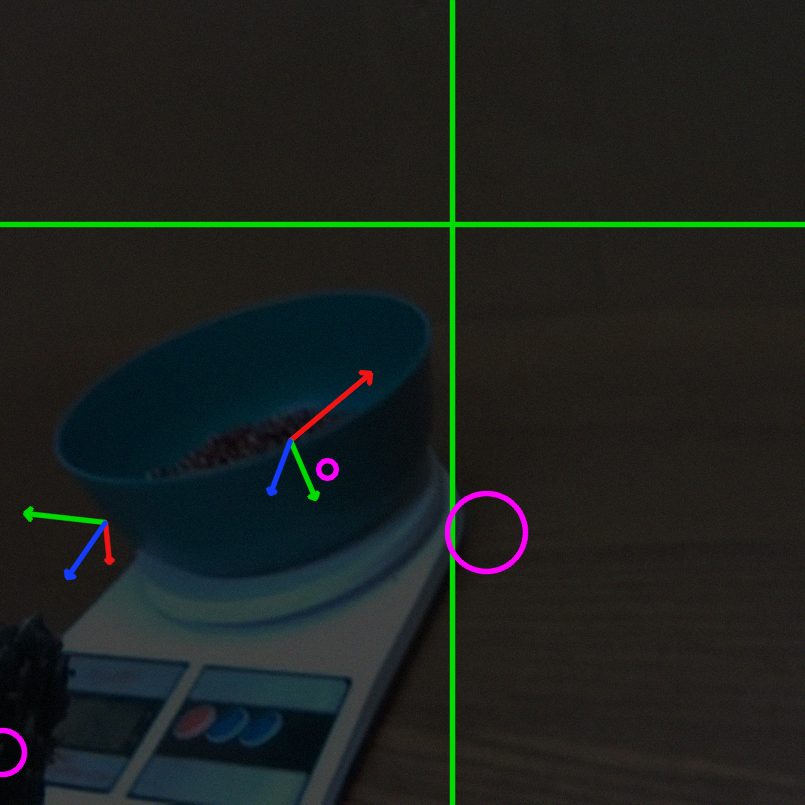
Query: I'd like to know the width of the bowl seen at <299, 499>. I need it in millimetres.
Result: 136
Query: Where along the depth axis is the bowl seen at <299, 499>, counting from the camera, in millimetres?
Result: 353
